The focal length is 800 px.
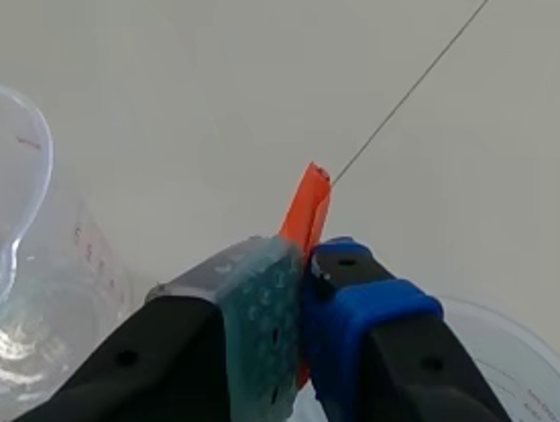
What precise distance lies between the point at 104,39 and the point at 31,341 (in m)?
0.181

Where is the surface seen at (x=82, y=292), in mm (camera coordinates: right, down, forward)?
(-68, 29, 288)

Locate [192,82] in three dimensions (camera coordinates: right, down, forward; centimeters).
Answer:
(-3.8, -5.6, 36.1)

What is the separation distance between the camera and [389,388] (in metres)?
0.089

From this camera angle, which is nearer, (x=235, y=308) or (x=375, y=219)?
(x=235, y=308)

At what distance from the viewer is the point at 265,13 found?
1.231 feet

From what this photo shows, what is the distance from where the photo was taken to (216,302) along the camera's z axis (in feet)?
0.341

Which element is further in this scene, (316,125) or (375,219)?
(316,125)

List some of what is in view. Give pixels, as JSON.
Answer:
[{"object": "orange handle", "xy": [310, 202]}]

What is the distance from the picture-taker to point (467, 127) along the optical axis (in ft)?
1.032

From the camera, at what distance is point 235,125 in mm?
343

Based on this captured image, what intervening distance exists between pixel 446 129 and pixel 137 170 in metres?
0.128

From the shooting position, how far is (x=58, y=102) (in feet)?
1.223

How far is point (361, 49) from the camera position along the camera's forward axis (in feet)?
1.147

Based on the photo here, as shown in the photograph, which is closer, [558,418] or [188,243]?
[558,418]

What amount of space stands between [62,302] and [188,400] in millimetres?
181

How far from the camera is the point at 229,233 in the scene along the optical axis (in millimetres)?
313
